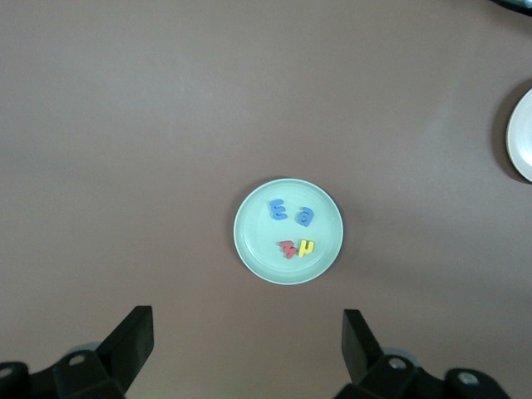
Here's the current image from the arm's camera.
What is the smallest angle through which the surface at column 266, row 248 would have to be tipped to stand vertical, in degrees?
88
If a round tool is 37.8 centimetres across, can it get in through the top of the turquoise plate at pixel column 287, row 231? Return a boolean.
False
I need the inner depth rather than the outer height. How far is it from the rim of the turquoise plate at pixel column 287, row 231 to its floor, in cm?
2.2
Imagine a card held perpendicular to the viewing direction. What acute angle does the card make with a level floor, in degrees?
9
